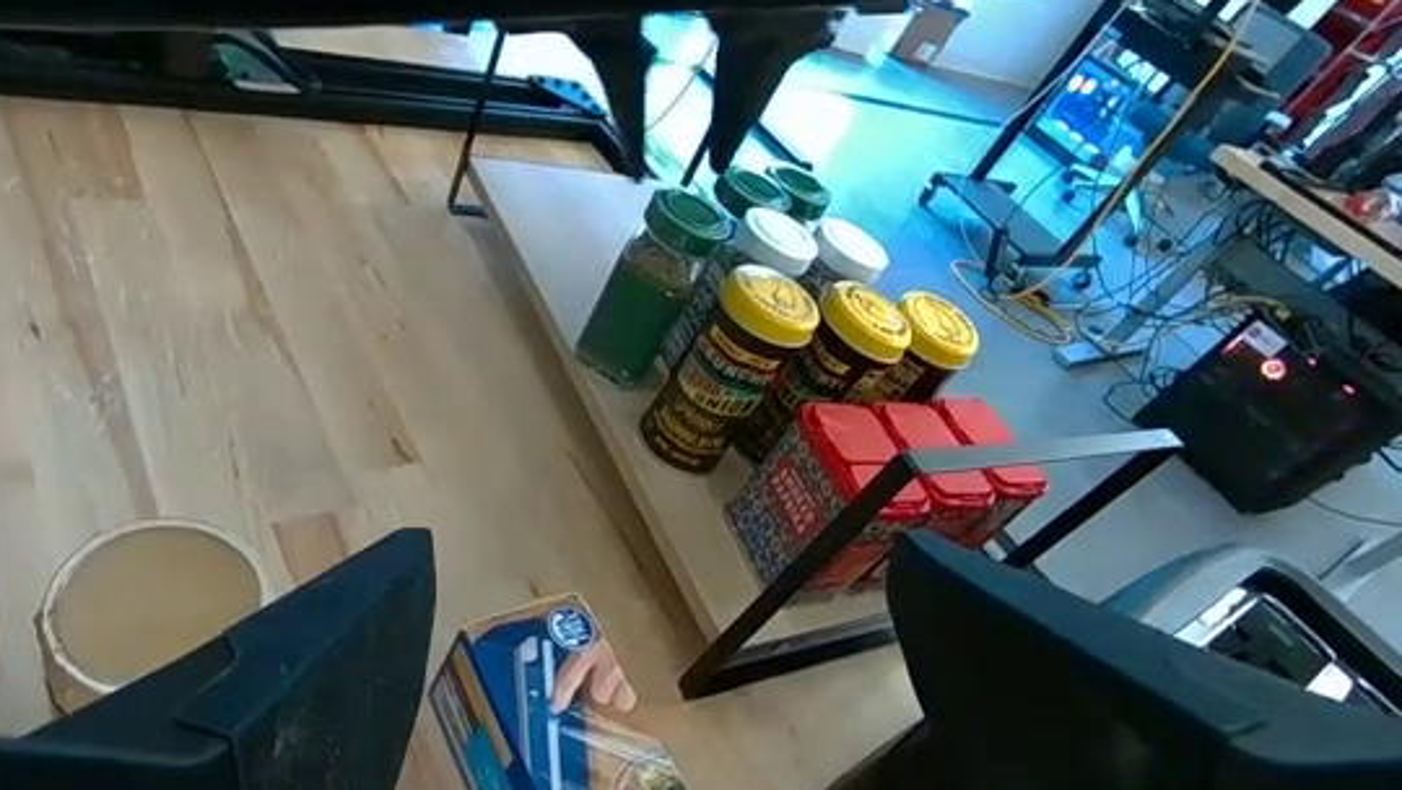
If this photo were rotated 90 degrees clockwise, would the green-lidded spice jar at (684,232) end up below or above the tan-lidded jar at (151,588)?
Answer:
below
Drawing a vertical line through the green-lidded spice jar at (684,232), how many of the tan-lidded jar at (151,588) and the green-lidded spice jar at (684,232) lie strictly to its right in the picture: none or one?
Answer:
none
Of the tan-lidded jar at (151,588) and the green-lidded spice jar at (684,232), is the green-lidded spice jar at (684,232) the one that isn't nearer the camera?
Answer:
yes
